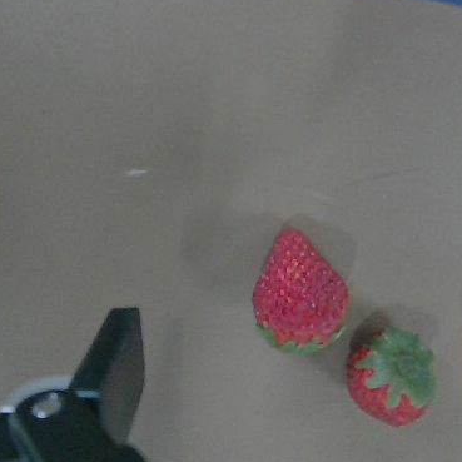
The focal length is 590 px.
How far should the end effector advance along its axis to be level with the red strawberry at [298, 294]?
approximately 0.8 in
